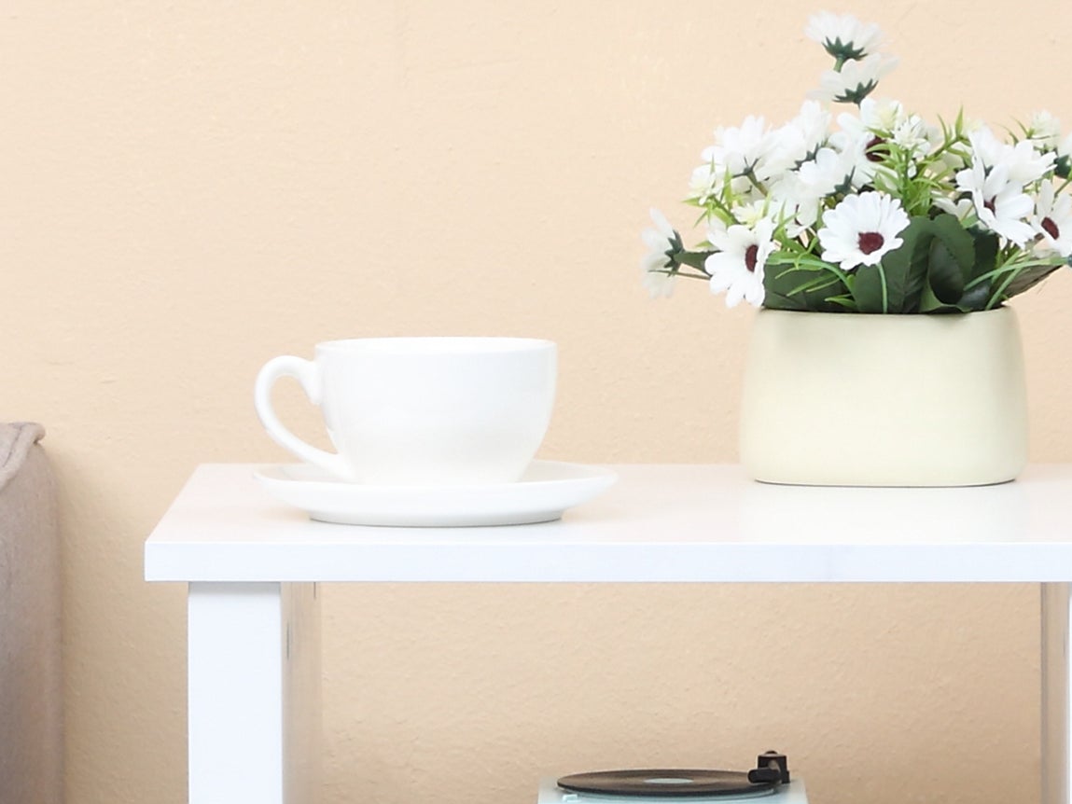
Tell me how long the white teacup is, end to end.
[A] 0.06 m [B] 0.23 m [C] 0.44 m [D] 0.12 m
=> D
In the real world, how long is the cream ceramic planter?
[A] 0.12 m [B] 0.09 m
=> A
